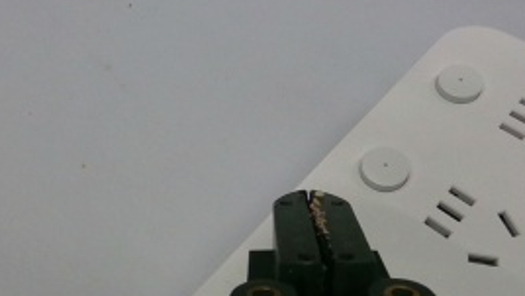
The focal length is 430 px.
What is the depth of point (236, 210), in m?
0.161
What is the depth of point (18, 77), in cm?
20.4
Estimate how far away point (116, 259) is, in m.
0.155
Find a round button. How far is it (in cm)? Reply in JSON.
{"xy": [459, 79], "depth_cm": 14.1}
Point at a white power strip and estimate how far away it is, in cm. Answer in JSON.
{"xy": [467, 169], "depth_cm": 12.8}
